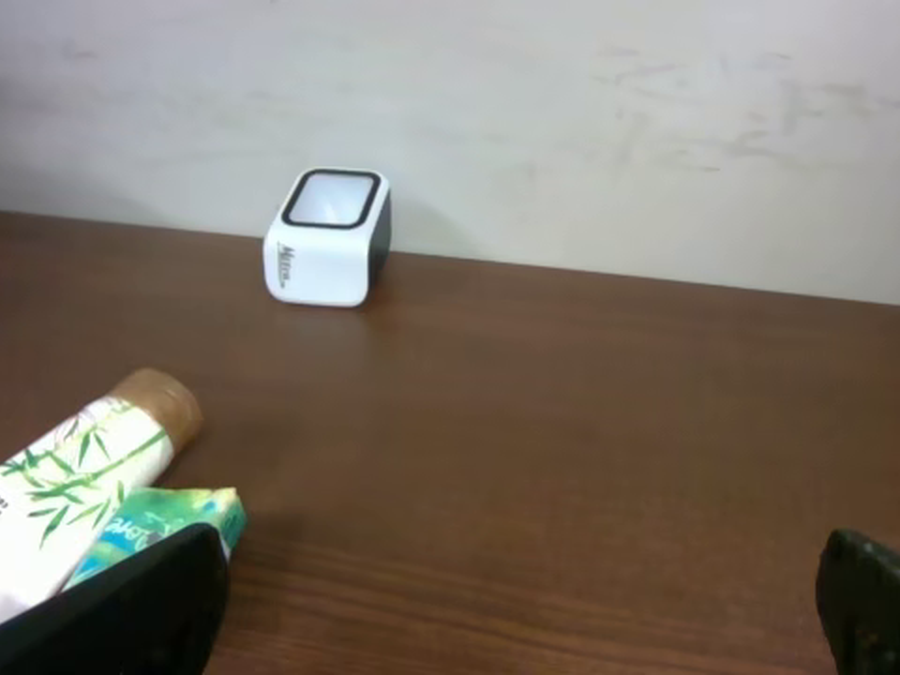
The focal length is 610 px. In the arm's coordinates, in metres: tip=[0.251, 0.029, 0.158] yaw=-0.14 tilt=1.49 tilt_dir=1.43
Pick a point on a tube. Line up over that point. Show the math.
Tube: at (38, 495)
Going straight down, the gripper lands: below the picture
Offset right in the picture ≈ -0.202 m
Offset up in the picture ≈ 0.125 m
Picture right, in the arm's axes = (cos(yaw), sin(yaw)) = (cos(-0.14), sin(-0.14)) = (0.990, -0.140)
Picture up, in the arm's axes = (-sin(yaw), cos(yaw)) = (0.140, 0.990)
Move = offset right × picture right + offset up × picture up = -0.202 × (0.990, -0.140) + 0.125 × (0.140, 0.990) = (-0.182, 0.152) m
New position = tip + move = (0.251, 0.029) + (-0.182, 0.152) = (0.069, 0.181) m
Distance to move = √((-0.182)² + 0.152²) = 0.237 m
Lined up before moving (within 0.02 m)? 0.237 ≥ 0.02, so no
